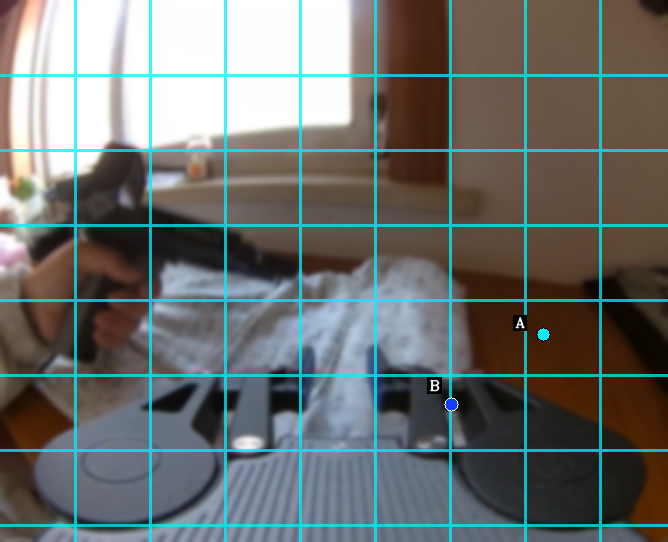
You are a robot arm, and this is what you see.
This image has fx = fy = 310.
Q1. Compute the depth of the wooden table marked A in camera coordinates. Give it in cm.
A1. 27.1 centimeters

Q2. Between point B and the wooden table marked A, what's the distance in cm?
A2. 26.0 centimeters

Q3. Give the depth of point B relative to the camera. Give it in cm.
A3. 8.4 centimeters

